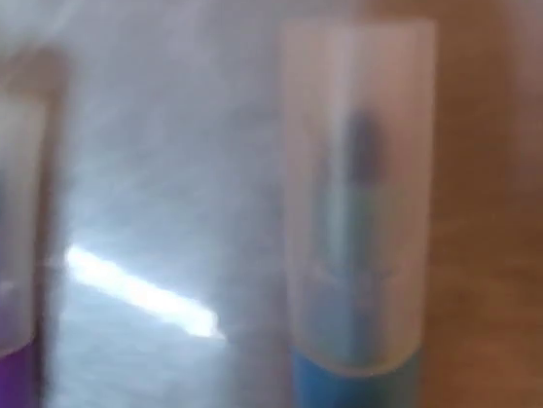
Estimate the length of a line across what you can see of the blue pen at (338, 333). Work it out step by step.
True size ≈ 1.5 cm
Endpoints: (292, 333), (421, 333)
Size in the image = 421 − 292 = 129 px
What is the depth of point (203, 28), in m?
0.08
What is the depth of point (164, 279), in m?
0.09
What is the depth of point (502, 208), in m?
0.08
